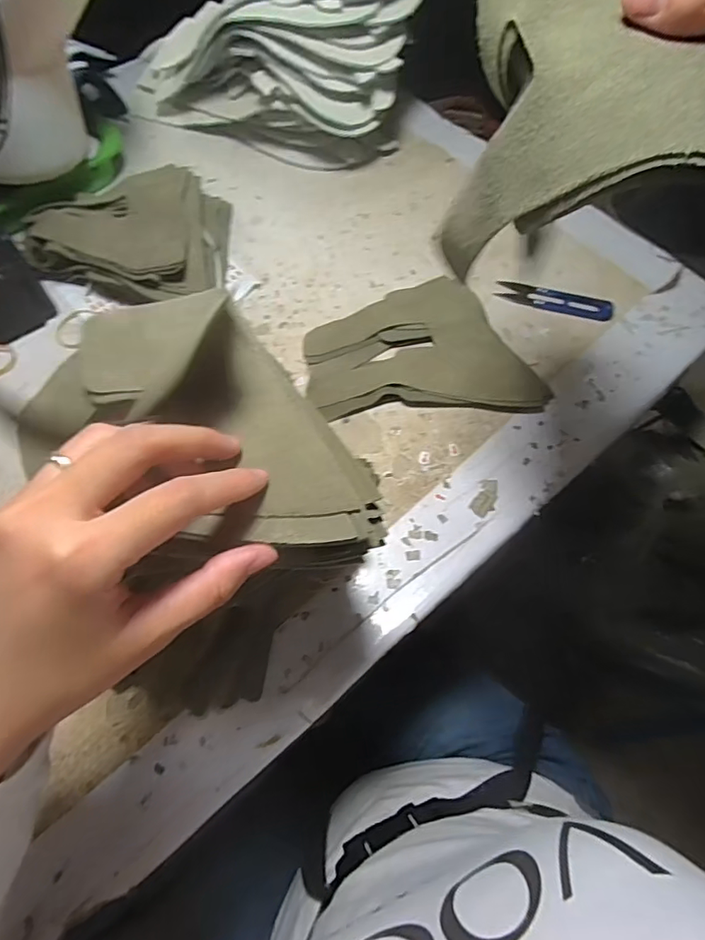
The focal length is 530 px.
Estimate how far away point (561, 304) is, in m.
0.48
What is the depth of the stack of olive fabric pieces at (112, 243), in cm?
50.0
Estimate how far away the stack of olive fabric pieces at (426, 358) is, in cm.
45.9
